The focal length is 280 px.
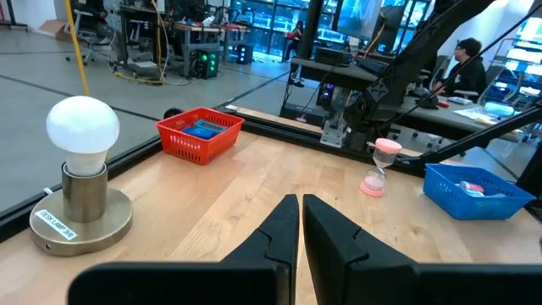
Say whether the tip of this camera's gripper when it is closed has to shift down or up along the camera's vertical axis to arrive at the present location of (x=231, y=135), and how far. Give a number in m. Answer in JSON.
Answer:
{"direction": "up", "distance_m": 0.058}

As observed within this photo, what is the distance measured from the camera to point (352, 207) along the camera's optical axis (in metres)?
0.45

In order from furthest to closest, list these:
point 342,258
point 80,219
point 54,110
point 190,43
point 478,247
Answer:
point 190,43, point 478,247, point 80,219, point 54,110, point 342,258

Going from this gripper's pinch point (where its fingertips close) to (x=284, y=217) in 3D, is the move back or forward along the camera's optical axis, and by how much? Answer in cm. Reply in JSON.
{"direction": "back", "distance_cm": 2.7}

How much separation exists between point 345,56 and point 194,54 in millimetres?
3827

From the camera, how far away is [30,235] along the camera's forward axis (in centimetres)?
29.4

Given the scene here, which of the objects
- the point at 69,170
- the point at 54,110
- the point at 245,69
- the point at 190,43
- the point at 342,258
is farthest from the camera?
the point at 245,69

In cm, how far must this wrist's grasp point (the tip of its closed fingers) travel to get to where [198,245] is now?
25.3

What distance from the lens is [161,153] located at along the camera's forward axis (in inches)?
19.81

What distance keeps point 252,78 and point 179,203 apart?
4.72m

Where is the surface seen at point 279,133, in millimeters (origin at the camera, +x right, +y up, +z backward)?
(16, 53, -662)

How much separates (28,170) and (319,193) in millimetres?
2072

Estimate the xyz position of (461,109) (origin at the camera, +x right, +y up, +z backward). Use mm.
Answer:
(717, 175, -1038)

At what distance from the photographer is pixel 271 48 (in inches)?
193.26

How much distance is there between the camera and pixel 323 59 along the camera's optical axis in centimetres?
101.8

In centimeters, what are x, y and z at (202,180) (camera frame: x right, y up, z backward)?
(-11.6, -4.0, -45.3)

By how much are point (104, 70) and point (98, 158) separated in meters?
4.50

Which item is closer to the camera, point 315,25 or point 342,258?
point 342,258

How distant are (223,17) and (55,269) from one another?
5.09 metres

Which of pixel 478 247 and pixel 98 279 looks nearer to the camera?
pixel 98 279

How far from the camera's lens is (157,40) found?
3763 millimetres

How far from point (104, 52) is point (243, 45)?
2273 millimetres

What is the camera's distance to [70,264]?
10.70 inches

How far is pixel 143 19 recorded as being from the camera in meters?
3.64

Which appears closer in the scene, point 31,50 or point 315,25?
point 315,25

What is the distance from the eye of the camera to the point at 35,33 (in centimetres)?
525.9

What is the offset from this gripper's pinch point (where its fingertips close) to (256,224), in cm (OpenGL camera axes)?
(-3.4, -7.6, -26.6)
